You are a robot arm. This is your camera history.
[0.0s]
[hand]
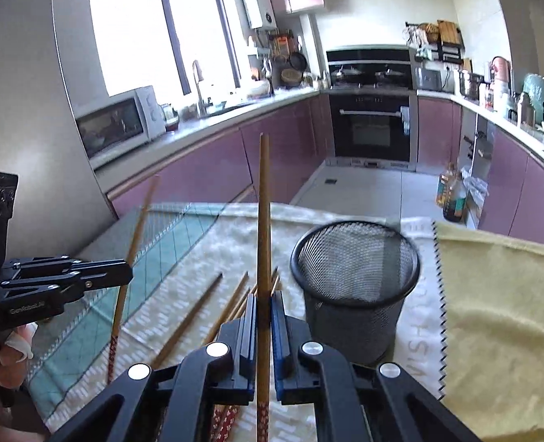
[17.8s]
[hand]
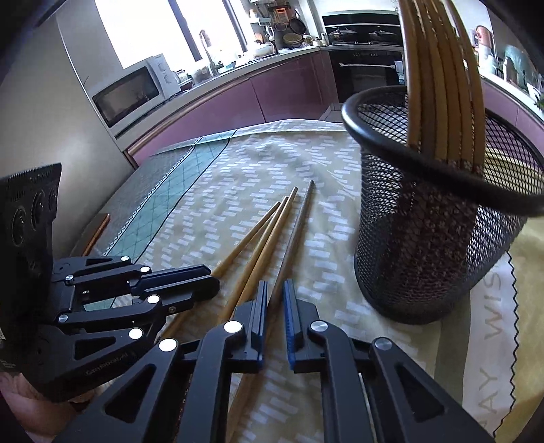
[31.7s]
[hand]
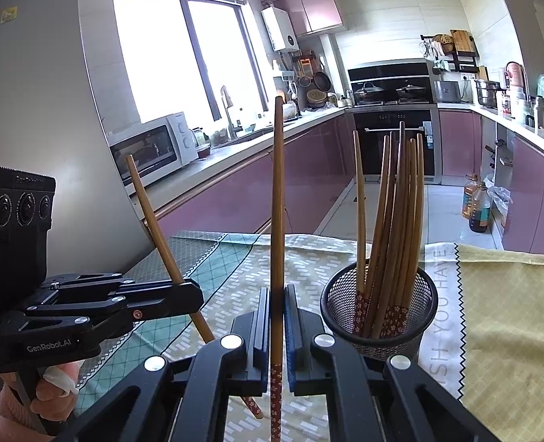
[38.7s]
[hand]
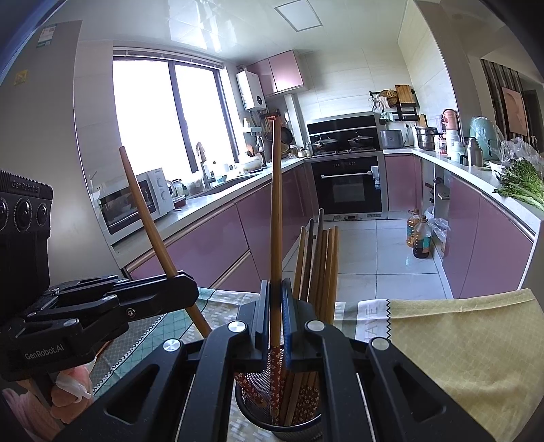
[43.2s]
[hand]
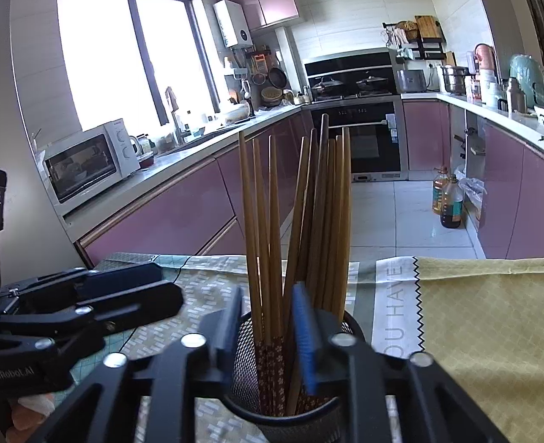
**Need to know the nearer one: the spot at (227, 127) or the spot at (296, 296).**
The nearer one is the spot at (296, 296).

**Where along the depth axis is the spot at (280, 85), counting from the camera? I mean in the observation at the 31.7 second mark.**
Estimated at 7.0 ft.

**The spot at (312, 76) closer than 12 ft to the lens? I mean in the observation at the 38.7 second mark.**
yes

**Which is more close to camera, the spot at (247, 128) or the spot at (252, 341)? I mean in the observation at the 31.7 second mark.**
The spot at (252, 341) is closer to the camera.

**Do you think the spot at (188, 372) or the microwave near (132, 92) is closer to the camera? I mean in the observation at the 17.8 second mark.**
The nearer one is the spot at (188, 372).

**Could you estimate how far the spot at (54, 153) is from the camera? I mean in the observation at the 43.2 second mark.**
I'd estimate 2.0 ft.

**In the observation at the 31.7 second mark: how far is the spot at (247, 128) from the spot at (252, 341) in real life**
Around 6.0 ft.

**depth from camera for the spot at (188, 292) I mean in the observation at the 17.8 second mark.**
Close to 0.4 ft.

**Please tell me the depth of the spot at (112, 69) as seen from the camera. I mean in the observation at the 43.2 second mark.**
Depth: 3.9 ft.

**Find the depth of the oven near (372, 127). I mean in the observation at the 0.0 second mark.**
6.8 ft from the camera.

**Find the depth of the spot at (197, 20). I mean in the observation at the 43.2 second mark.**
Looks like 5.9 ft.

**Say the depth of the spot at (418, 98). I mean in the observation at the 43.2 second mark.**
It's roughly 5.6 ft from the lens.

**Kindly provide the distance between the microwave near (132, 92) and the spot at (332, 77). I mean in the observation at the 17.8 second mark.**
6.3 ft or so.

